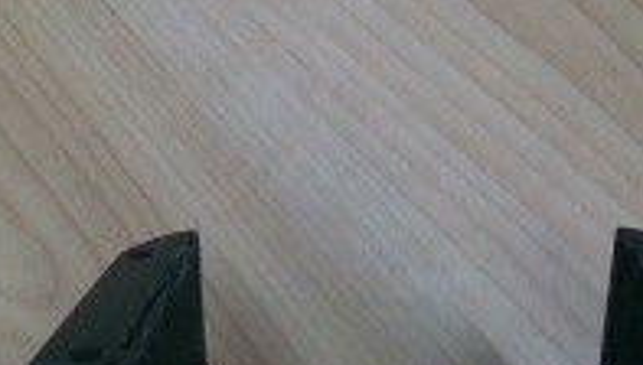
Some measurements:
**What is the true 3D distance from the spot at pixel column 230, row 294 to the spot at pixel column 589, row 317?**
Somewhere around 6.3 cm.

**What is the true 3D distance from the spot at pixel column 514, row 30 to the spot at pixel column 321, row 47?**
Somewhere around 4.1 cm.

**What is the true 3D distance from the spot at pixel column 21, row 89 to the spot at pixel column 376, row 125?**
Somewhere around 6.4 cm.

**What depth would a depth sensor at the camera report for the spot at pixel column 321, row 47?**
Its depth is about 14.1 cm.

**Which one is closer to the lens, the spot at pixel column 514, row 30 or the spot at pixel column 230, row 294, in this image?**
The spot at pixel column 230, row 294 is nearer the lens.

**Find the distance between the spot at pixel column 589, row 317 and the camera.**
Around 12.4 cm.

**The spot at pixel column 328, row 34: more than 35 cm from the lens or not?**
No.

